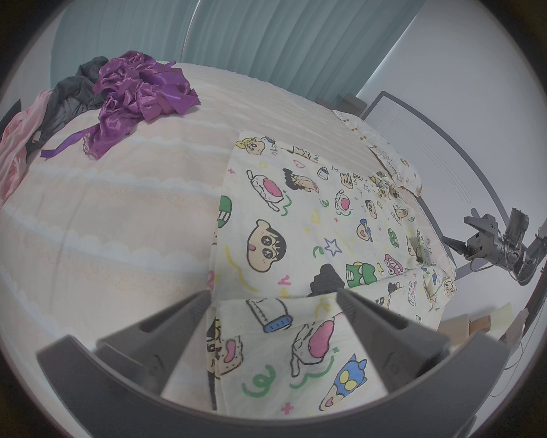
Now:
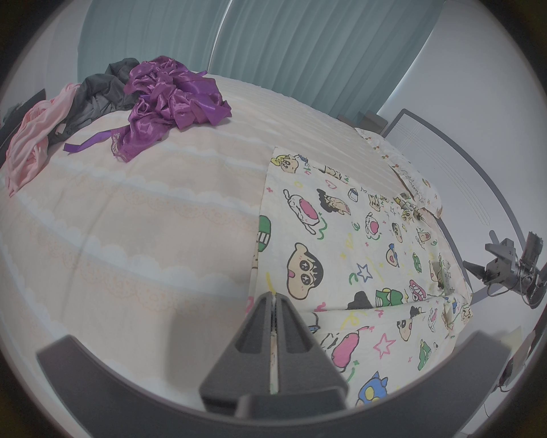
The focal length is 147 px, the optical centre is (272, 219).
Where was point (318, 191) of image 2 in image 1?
[284, 170]
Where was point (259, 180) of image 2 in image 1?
[223, 163]
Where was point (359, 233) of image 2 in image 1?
[327, 209]
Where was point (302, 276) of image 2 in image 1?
[264, 250]
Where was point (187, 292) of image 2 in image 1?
[153, 271]
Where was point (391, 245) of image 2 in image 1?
[363, 220]
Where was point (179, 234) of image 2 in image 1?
[145, 219]
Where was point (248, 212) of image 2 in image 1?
[210, 194]
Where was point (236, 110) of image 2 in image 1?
[205, 97]
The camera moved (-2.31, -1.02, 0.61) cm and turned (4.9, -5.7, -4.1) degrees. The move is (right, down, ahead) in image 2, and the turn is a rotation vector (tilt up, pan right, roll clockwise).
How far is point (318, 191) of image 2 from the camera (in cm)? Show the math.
Same point in image 1: (284, 170)
Lens distortion: small
With the camera's turn undone = (284, 170) rotated by (-4.9, 5.7, 4.1) degrees = (301, 185)
Shift in x = 301 - 318 = -17 px
Pixels from centre = 301 - 272 = 29 px
Depth = (focal length · move right - pixels from centre · move ahead) / shift = (147 · (-2.31) - 29 · 0.61) / (-17) = (-339.57 - 17.69) / (-17) = -357.26 / (-17) = 21.0 cm
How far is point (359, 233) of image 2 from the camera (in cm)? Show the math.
Same point in image 1: (327, 209)
Lens distortion: too large to triangulate
Estimated depth ≈ 18.8 cm
